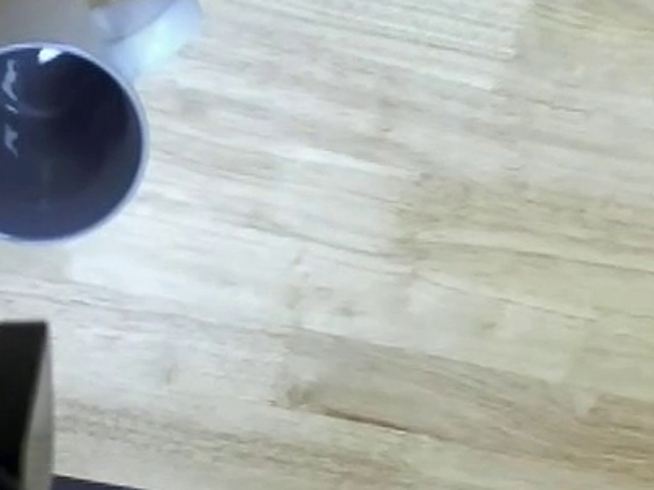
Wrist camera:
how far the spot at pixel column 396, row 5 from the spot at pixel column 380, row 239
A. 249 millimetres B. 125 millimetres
B
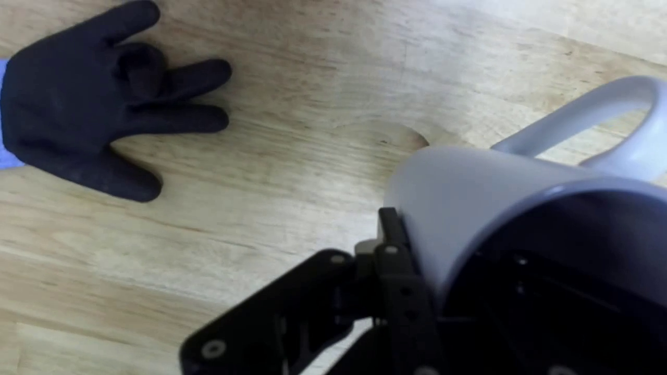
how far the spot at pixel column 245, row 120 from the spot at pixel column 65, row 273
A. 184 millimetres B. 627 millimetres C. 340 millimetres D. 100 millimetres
A
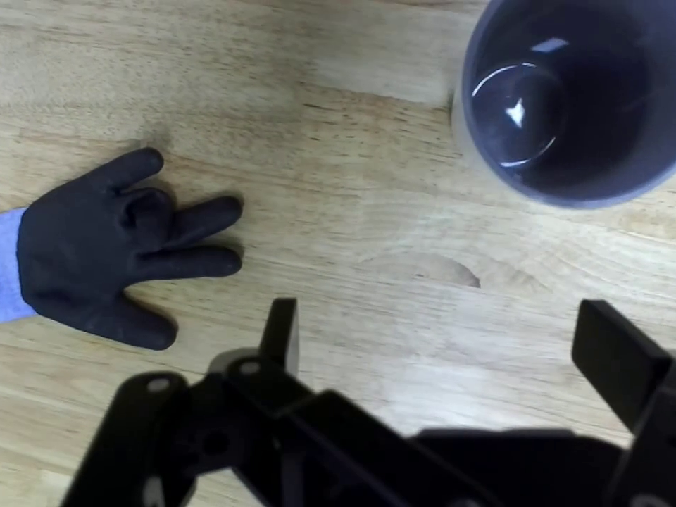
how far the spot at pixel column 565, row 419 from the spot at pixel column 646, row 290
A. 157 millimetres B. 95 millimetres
B
